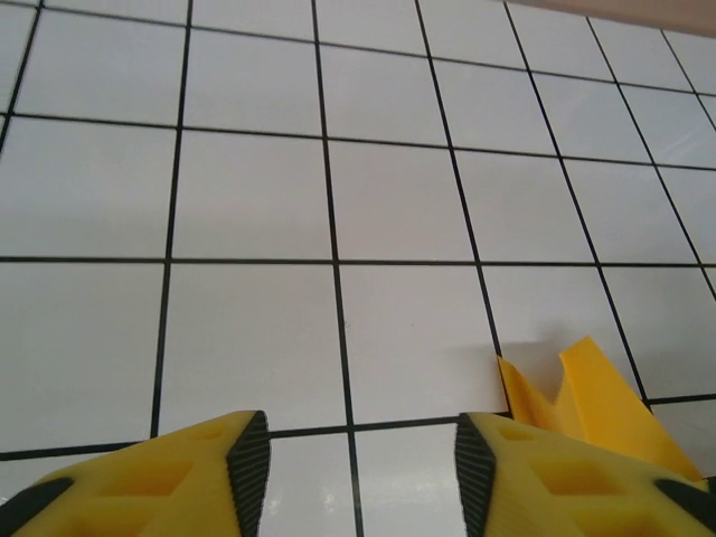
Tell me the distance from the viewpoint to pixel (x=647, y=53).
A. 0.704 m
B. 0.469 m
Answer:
B
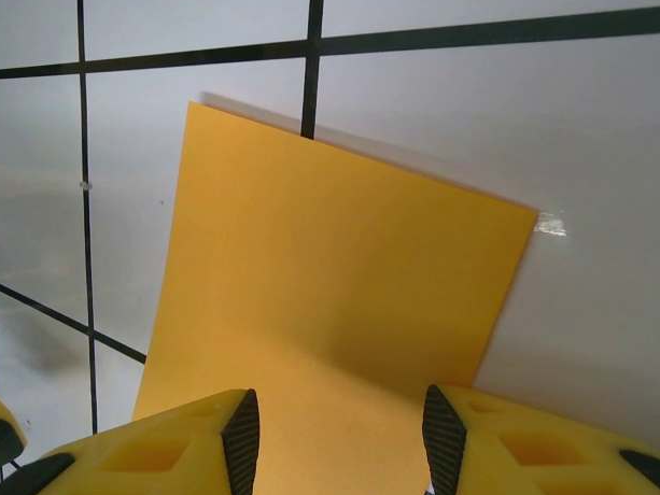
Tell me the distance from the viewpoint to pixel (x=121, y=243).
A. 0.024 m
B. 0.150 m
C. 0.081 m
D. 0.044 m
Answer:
B
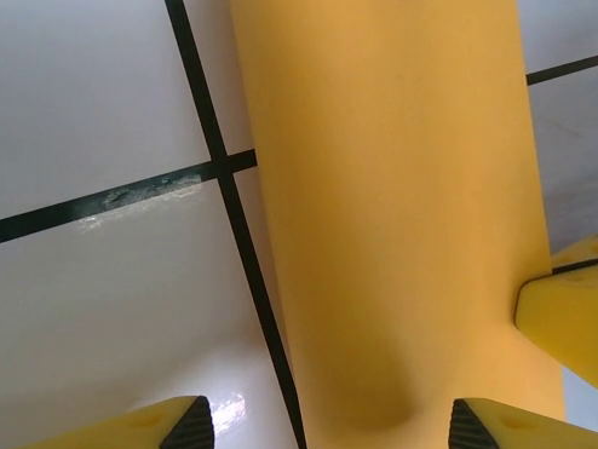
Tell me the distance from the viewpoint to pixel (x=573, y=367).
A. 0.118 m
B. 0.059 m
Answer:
A
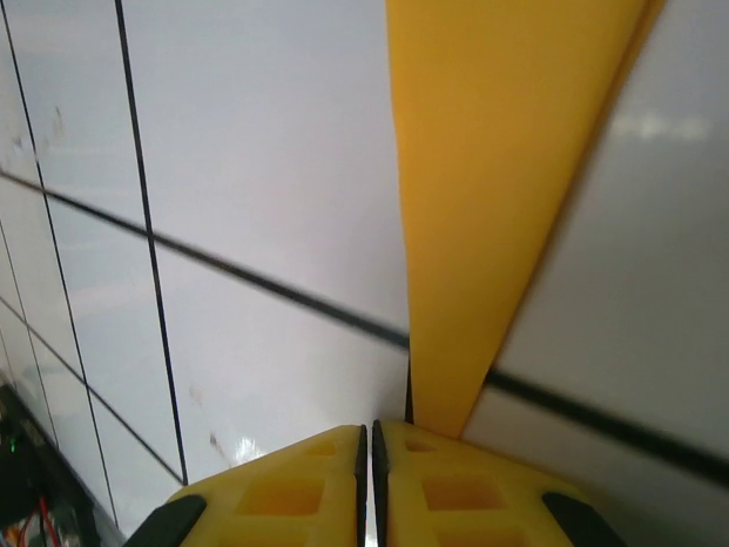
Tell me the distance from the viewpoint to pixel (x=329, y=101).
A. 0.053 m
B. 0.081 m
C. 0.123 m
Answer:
B
